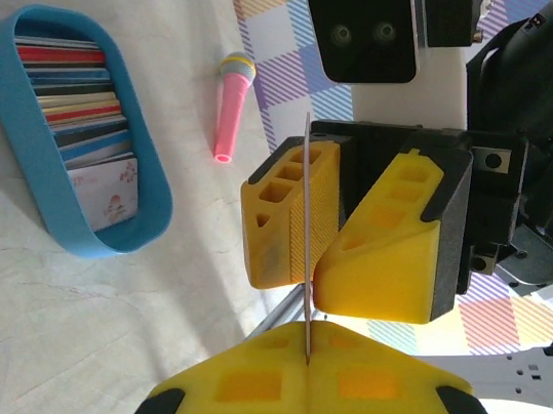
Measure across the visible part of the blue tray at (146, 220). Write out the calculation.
Physical span ~ 18.8 cm
Edges: (25, 6), (132, 252)
Apparent span = sqrt((132 - 25)**2 + (252 - 6)**2) = 268 px
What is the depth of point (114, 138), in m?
0.338
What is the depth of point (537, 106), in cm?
19.9
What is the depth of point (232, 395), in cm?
7.0
